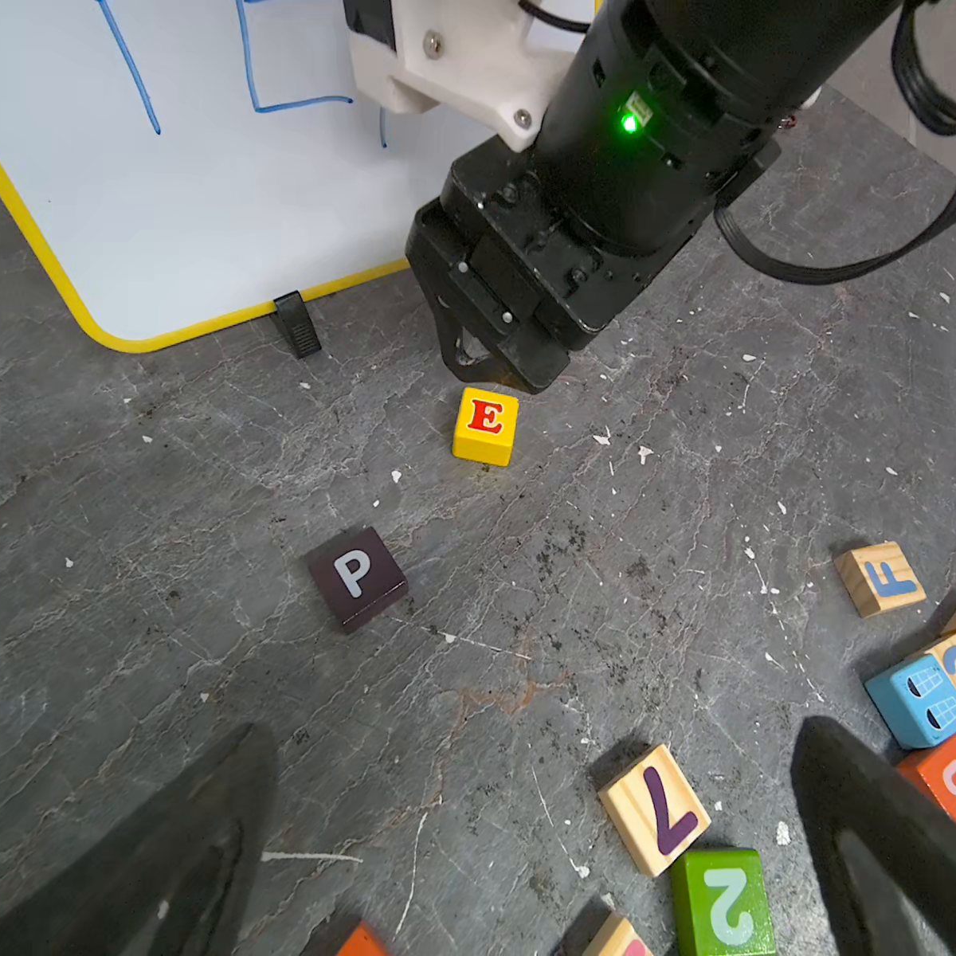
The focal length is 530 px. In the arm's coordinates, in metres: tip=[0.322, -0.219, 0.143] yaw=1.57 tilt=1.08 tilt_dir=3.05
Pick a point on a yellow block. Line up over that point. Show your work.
Yellow block: at (485, 420)
Spot straight below the gripper: (481, 806)
Error right in the image ~ -0.008 m
Error up in the image ~ 0.151 m
Image right, in the arm's axes = (cos(yaw), sin(yaw)) = (cos(1.57), sin(1.57)) = (0.001, 1.000)
Image up, in the arm's axes = (-sin(yaw), cos(yaw)) = (-1.000, 0.001)
Move = error right * image right + error up * image up = -0.008 * (0.001, 1.000) + 0.151 * (-1.000, 0.001) = (-0.151, -0.008) m
New position = tip + move = (0.322, -0.219) + (-0.151, -0.008) = (0.171, -0.227) m
Distance to move = sqrt((-0.151)**2 + (-0.008)**2) = 0.151 m
Lined up before moving (within 0.02 m)? 0.151 >= 0.02, so no
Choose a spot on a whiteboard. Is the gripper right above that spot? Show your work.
Whiteboard: at (230, 207)
Spot straight below the gripper: (481, 806)
Error right in the image ~ -0.132 m
Error up in the image ~ 0.215 m
Image right, in the arm's axes = (cos(yaw), sin(yaw)) = (cos(1.57), sin(1.57)) = (0.001, 1.000)
Image up, in the arm's axes = (-sin(yaw), cos(yaw)) = (-1.000, 0.001)
Move = error right * image right + error up * image up = -0.132 * (0.001, 1.000) + 0.215 * (-1.000, 0.001) = (-0.215, -0.132) m
New position = tip + move = (0.322, -0.219) + (-0.215, -0.132) = (0.107, -0.351) m
Distance to move = sqrt((-0.215)**2 + (-0.132)**2) = 0.252 m
Lined up (within 0.02 m)? 0.252 >= 0.02, so no
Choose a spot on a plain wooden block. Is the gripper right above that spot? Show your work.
Plain wooden block: at (879, 579)
Spot straight below the gripper: (481, 806)
Error right in the image ~ 0.191 m
Error up in the image ~ 0.089 m
Image right, in the arm's axes = (cos(yaw), sin(yaw)) = (cos(1.57), sin(1.57)) = (0.001, 1.000)
Image up, in the arm's axes = (-sin(yaw), cos(yaw)) = (-1.000, 0.001)
Move = error right * image right + error up * image up = 0.191 * (0.001, 1.000) + 0.089 * (-1.000, 0.001) = (-0.089, 0.191) m
New position = tip + move = (0.322, -0.219) + (-0.089, 0.191) = (0.233, -0.028) m
Distance to move = sqrt((-0.089)**2 + 0.191**2) = 0.211 m
Lined up (within 0.02 m)? 0.211 >= 0.02, so no
